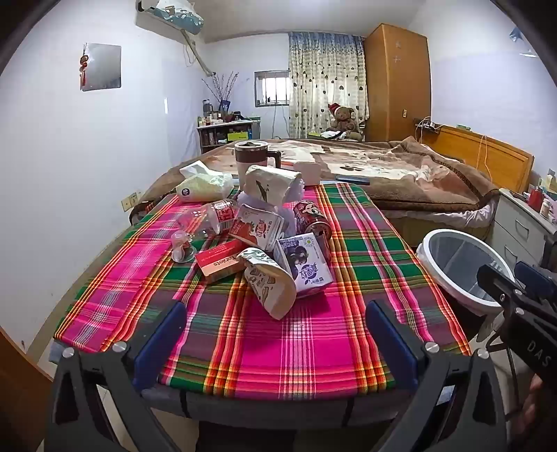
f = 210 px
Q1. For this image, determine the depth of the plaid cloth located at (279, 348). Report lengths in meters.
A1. 0.196

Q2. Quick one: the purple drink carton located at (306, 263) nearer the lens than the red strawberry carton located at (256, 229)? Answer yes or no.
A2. Yes.

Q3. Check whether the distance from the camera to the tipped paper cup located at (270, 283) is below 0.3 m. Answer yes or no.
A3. Yes.

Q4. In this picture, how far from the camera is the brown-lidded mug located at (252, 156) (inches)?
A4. 19.5

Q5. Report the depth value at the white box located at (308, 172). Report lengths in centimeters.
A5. 56.9

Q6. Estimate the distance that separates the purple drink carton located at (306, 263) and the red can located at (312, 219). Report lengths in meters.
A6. 0.106

